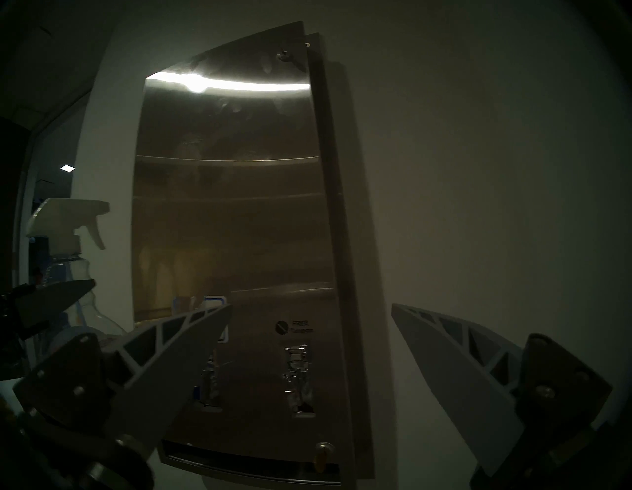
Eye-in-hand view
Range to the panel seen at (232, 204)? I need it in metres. Maybe 0.307 m.
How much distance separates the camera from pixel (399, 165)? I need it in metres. Roughly 0.325 m from the viewpoint.
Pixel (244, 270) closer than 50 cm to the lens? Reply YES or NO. YES
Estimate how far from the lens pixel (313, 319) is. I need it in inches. 10.7 in, roughly.
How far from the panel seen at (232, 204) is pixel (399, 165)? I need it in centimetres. Around 23.3 cm.
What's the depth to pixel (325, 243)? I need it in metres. About 0.277 m.
